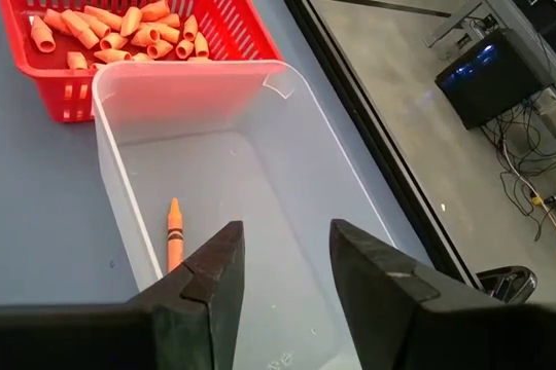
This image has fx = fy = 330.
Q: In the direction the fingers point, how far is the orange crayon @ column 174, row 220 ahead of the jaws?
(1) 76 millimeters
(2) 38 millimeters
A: 1
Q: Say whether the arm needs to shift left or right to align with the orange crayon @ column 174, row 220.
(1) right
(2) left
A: 2
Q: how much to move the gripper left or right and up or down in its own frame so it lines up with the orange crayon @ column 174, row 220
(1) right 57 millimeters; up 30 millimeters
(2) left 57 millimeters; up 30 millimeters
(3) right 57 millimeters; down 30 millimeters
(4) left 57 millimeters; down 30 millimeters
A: 4
